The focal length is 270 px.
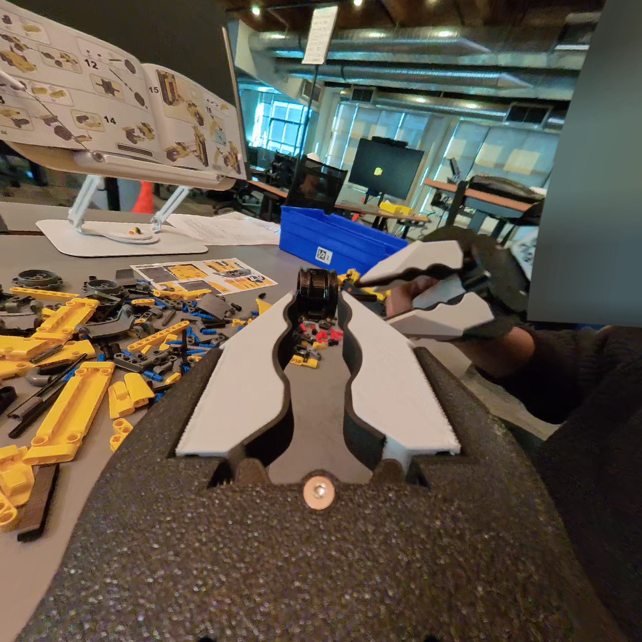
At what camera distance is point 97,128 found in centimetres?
32.6

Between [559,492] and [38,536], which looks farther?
[559,492]

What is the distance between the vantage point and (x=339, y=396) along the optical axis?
28.7 cm

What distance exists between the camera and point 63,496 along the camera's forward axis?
15.3 centimetres

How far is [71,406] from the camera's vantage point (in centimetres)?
19.6

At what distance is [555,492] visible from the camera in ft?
0.621

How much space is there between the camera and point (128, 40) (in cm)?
35.1

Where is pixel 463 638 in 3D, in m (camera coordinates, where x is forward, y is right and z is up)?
(0.037, 0.019, -0.043)

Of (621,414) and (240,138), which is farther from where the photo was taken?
(240,138)

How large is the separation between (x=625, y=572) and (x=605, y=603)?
2.1 cm

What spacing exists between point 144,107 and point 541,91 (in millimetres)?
5783

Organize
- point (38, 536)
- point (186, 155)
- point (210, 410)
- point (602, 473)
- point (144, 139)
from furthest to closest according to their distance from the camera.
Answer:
point (186, 155), point (144, 139), point (602, 473), point (38, 536), point (210, 410)

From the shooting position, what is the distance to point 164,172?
39.8 centimetres

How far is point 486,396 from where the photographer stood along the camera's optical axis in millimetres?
570

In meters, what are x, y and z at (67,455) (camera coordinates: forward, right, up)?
(0.166, -0.156, -0.082)

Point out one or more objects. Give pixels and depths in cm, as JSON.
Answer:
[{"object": "open instruction booklet", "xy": [114, 100], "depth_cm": 34.0}, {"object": "black wheel hub", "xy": [318, 291], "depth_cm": 14.3}, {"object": "white stand", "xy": [121, 244], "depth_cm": 45.5}, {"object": "leaflet", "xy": [205, 274], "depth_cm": 45.2}, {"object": "grey table", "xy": [250, 255], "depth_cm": 60.0}]

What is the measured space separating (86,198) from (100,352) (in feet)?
0.976

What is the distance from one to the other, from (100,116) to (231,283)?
253 mm
